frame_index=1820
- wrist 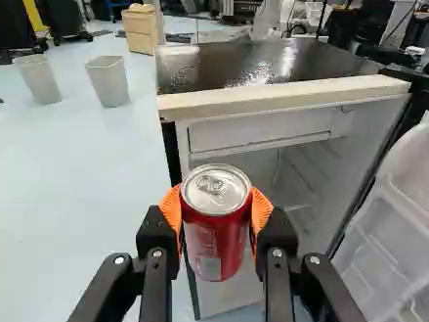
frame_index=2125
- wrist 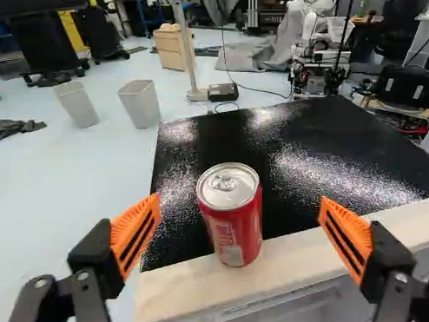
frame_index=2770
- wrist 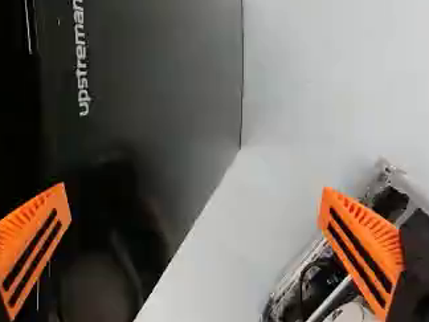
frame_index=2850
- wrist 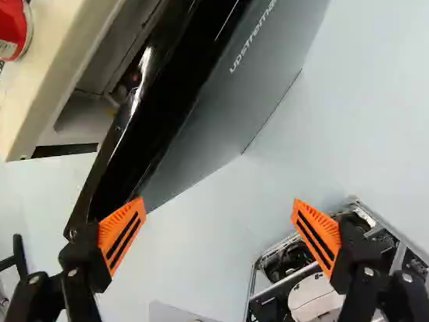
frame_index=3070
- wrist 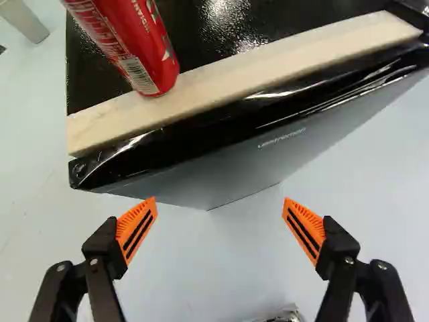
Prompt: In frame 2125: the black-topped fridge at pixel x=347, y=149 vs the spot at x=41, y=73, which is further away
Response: the spot at x=41, y=73

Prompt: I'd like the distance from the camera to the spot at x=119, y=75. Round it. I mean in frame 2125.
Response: 3.6m

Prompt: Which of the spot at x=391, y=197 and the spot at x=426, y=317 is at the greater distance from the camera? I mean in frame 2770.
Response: the spot at x=391, y=197

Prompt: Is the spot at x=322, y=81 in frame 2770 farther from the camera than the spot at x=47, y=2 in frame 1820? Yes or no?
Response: no

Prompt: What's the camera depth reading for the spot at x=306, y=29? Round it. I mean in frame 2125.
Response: 2.0m

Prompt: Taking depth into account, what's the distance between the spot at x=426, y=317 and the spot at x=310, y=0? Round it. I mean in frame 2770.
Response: 0.8m

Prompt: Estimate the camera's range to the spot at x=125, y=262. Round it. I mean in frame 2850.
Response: 1.2m

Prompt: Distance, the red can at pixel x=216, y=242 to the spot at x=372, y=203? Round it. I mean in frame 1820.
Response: 0.4m

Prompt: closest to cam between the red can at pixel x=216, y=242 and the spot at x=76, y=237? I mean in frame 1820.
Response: the red can at pixel x=216, y=242

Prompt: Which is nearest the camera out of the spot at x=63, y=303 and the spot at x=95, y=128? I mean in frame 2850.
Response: the spot at x=63, y=303

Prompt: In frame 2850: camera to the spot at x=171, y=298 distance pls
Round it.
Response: 1.2m

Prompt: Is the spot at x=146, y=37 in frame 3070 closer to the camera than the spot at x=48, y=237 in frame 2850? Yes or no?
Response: yes

